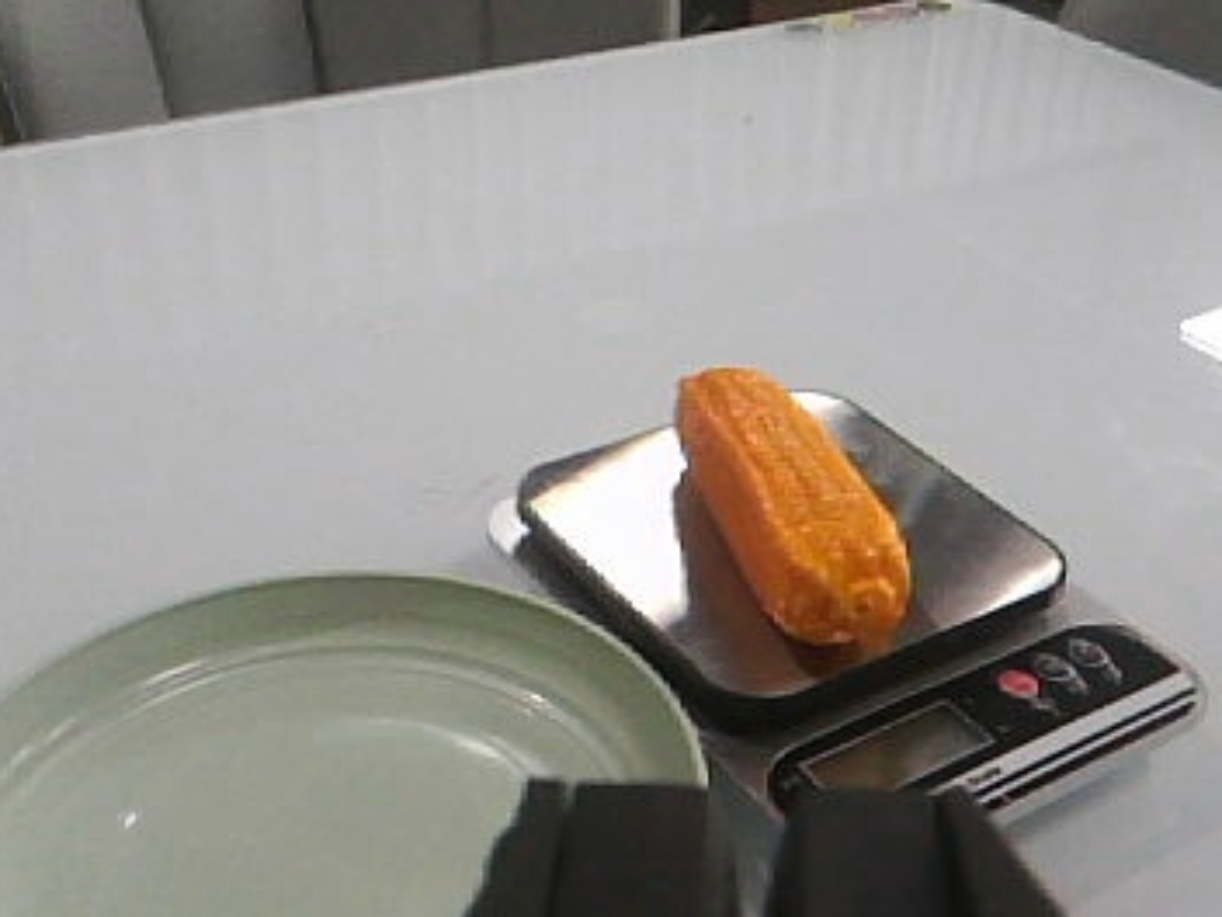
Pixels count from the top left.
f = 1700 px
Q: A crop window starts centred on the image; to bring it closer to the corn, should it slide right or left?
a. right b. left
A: a. right
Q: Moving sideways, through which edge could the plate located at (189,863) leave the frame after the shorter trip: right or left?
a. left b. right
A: a. left
